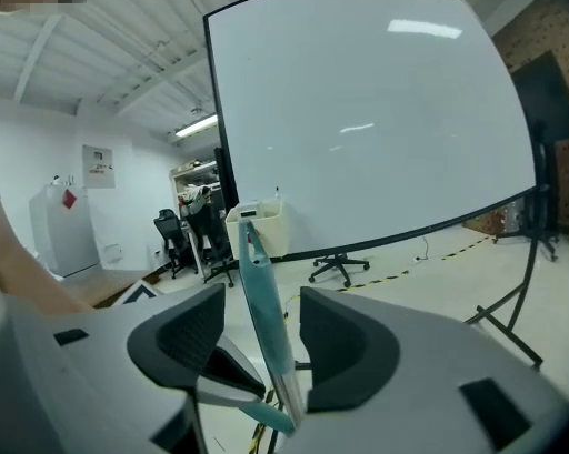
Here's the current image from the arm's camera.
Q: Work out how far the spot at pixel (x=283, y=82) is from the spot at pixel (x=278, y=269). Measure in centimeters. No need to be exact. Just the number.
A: 215
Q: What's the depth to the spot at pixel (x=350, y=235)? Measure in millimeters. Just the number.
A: 406
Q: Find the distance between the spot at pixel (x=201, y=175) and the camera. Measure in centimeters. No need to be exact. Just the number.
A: 323
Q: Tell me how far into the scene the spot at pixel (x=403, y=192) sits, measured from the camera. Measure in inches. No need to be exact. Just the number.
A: 15
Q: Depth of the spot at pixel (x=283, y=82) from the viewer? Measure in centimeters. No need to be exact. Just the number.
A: 33
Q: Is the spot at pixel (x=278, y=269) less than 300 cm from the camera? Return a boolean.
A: True
